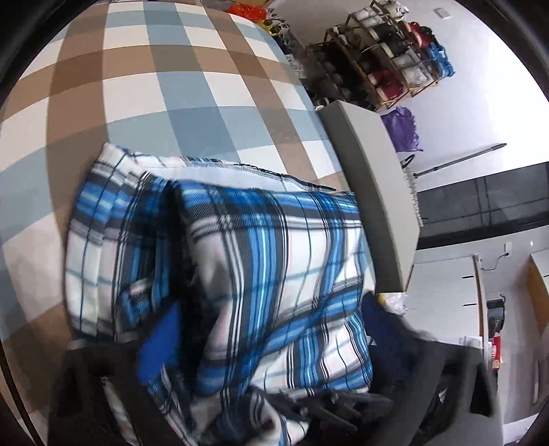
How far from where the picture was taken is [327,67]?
0.994m

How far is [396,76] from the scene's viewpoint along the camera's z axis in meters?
0.775

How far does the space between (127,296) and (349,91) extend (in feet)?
4.607

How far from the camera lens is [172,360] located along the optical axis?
0.099 metres

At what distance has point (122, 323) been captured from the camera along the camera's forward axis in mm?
93

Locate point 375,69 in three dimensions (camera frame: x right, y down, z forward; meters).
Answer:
(0.576, -0.951, 0.827)

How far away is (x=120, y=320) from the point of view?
9.3cm

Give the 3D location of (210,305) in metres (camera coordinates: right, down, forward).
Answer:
(-0.033, 0.035, 0.099)

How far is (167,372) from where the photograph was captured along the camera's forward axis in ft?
0.317

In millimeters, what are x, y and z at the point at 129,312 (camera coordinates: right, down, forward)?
(-84, 44, 95)

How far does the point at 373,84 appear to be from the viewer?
2.891 ft

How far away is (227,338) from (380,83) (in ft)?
4.385

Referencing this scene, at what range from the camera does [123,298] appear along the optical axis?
97 mm

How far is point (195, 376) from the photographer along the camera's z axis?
0.102 metres

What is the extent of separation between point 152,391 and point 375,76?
1416 millimetres
